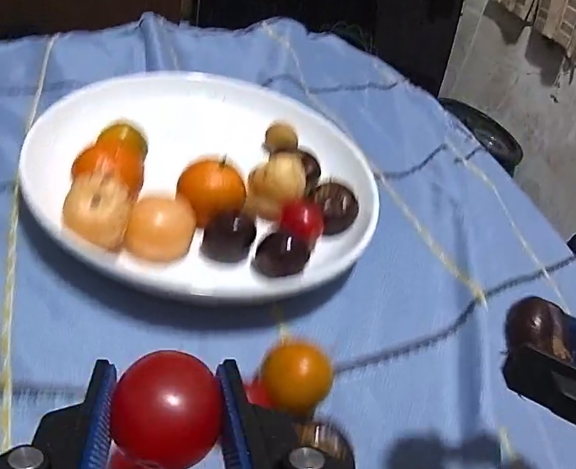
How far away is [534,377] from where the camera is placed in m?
0.14

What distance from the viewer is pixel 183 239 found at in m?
0.26

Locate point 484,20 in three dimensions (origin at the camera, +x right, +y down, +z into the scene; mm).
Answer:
(809, -806, 1484)

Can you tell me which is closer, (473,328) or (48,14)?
(473,328)

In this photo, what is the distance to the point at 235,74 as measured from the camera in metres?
0.49

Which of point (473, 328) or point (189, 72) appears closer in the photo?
point (473, 328)

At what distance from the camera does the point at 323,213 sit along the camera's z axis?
1.001 ft

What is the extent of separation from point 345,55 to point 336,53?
0.046 feet

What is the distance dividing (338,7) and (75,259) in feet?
4.25

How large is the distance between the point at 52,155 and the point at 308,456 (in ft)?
0.94

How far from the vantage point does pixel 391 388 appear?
256 millimetres

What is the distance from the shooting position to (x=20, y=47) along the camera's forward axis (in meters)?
0.44

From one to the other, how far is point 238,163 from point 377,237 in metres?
0.13

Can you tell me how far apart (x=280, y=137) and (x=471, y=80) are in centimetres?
156.6

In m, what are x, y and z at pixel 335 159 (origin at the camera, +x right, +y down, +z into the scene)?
(0.042, -0.062, 0.373)

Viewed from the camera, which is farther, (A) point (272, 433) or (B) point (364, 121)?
(B) point (364, 121)

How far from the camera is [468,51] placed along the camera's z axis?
1599 millimetres

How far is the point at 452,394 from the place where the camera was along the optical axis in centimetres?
26.4

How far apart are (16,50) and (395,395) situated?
0.53 meters

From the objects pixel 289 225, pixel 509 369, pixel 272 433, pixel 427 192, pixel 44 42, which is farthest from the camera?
pixel 44 42

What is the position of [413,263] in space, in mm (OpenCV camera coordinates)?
(99, 21, 343)

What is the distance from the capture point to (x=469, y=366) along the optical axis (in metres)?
0.27

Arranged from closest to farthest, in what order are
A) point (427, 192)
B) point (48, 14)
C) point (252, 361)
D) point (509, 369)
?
point (509, 369) < point (252, 361) < point (427, 192) < point (48, 14)
